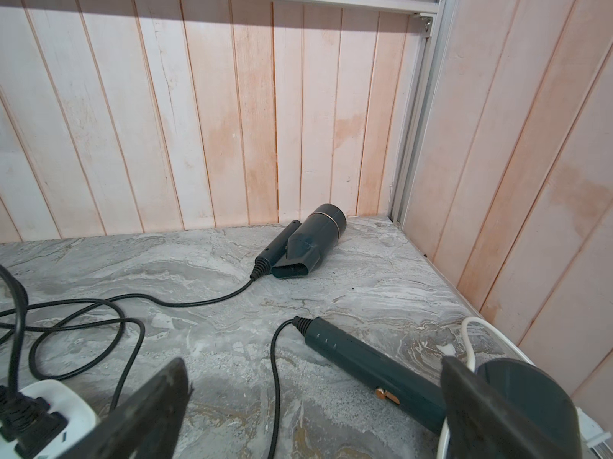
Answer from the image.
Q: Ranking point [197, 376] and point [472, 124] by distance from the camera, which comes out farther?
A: point [472, 124]
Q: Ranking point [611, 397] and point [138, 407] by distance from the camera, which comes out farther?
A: point [611, 397]
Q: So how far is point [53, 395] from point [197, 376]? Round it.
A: 5 inches
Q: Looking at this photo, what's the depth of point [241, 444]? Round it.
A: 9 inches
